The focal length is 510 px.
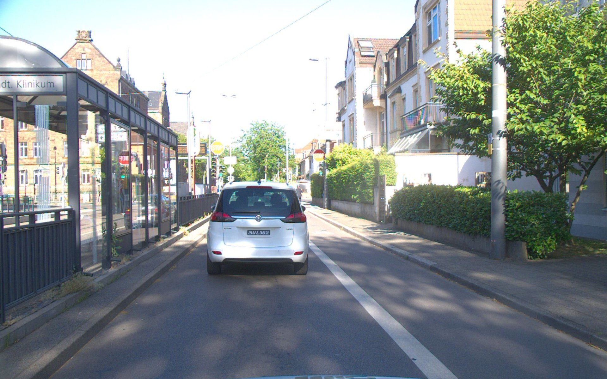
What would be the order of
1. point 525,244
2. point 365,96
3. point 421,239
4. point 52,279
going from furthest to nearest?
1. point 365,96
2. point 421,239
3. point 525,244
4. point 52,279

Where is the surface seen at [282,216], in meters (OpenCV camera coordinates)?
(-0.42, 0.47, 8.34)

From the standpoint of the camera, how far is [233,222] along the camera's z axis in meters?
8.33

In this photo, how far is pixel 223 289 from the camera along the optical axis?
7731mm

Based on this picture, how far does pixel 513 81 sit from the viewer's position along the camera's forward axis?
1048 centimetres

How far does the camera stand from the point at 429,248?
12241 millimetres

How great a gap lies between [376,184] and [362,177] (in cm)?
203

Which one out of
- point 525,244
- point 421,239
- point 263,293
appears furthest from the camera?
point 421,239

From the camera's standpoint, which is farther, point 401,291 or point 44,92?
point 401,291

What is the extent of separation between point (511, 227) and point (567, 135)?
213 centimetres

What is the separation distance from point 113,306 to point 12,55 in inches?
132

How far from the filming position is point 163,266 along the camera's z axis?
9.11m

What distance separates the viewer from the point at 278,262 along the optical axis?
8.31 metres

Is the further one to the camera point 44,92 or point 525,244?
point 525,244

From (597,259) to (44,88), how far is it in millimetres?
9295

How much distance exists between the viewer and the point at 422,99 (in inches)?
1158

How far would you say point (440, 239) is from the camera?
13558 millimetres

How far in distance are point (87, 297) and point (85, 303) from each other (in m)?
0.21

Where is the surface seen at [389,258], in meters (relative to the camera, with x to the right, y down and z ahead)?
(1.84, 1.56, 11.59)

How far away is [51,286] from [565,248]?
9.94 m

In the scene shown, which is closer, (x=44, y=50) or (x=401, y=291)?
(x=44, y=50)

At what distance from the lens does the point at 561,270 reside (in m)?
8.44

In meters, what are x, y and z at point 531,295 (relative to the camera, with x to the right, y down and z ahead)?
(3.01, 1.41, 6.89)
